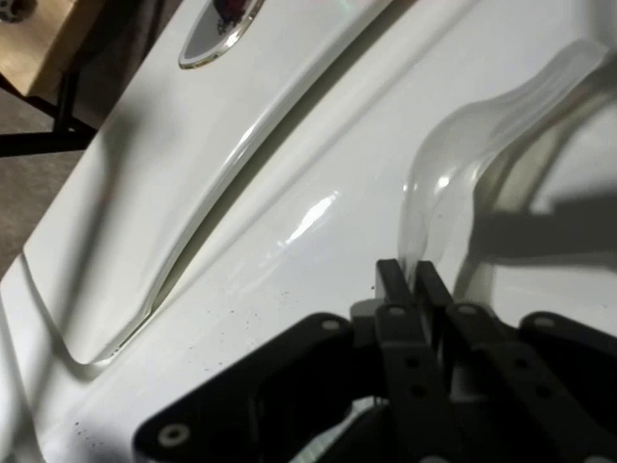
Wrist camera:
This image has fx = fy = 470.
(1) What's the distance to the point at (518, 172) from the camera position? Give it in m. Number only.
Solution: 0.187
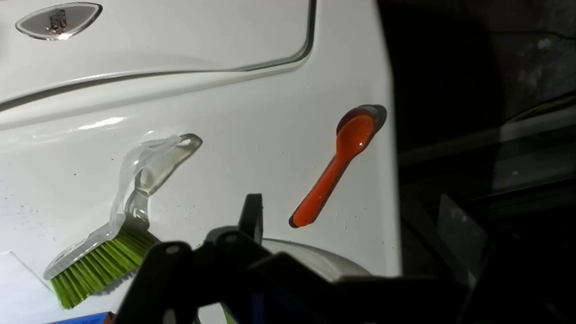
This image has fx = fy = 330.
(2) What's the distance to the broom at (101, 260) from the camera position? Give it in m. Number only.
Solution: 0.395
